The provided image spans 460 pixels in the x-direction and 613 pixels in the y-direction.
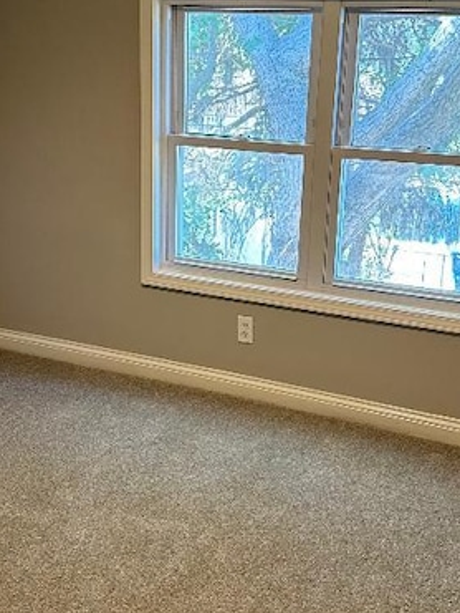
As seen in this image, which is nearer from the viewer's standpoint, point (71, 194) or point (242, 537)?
point (242, 537)

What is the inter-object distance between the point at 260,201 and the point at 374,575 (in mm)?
1644

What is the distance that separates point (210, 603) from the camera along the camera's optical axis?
2486mm

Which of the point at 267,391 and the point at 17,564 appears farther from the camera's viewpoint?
the point at 267,391

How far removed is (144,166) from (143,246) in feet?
1.13

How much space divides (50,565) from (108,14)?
7.15ft

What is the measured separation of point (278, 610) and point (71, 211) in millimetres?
2099

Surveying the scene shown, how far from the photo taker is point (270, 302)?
3680mm

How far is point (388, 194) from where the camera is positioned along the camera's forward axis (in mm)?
3483

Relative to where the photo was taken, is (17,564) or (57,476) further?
(57,476)

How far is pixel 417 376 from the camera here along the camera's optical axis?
350 centimetres

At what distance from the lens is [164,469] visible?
3206 mm

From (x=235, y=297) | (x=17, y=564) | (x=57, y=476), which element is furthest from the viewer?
(x=235, y=297)

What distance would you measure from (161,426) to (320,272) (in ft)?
2.91

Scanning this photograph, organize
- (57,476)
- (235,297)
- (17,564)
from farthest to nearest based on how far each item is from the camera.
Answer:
(235,297), (57,476), (17,564)

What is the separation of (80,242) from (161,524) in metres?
1.54

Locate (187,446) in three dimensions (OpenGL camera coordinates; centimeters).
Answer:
(-16, -53, -338)

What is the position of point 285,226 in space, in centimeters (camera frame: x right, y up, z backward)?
(22, 32, -369)

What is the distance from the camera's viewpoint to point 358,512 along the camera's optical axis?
2.99 meters

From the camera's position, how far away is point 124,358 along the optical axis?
13.2 feet

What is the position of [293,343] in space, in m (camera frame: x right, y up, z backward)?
(0.26, -0.15, -3.69)

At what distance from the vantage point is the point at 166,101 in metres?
3.71

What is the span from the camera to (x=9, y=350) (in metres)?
4.28
